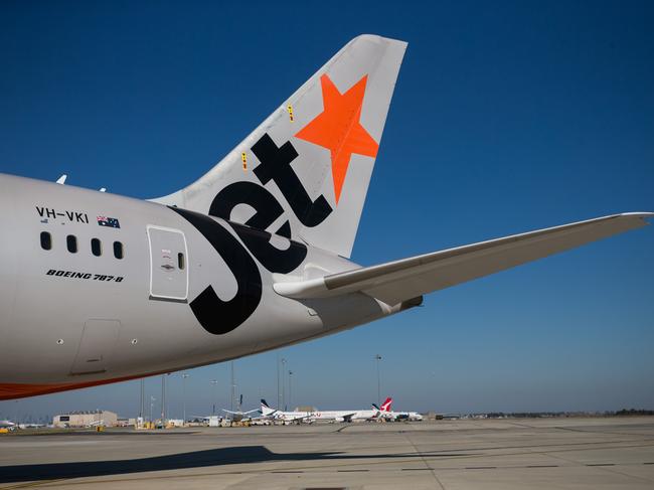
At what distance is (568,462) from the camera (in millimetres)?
13867

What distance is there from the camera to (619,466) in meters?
12.8

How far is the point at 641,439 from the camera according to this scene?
2383 centimetres

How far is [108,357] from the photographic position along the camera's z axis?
1051cm

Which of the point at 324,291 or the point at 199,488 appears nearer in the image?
the point at 199,488

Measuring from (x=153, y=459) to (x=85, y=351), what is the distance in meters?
9.14

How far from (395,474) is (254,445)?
14.7m

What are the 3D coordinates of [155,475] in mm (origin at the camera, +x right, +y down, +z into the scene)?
(-3461, 4648, 12500)

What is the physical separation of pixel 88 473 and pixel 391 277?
8015mm

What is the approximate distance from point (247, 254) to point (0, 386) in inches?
191

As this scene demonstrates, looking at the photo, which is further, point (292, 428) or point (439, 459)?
point (292, 428)

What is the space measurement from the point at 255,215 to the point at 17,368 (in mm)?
5799

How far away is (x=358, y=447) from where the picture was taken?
71.3 ft

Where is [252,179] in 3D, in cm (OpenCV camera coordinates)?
(-167, -146, 1382)

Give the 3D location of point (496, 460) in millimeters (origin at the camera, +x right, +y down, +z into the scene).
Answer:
(4016, 5101, 14680)

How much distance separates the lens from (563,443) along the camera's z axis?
71.2 ft

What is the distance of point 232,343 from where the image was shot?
12.1 m

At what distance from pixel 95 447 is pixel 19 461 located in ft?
29.1

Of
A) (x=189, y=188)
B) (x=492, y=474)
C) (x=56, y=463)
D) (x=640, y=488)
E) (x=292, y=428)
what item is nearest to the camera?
(x=640, y=488)

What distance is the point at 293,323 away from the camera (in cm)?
1271

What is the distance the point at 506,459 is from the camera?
14984 mm

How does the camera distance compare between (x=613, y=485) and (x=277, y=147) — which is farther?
(x=277, y=147)

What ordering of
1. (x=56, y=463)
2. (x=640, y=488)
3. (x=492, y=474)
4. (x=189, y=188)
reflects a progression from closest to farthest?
(x=640, y=488), (x=492, y=474), (x=189, y=188), (x=56, y=463)
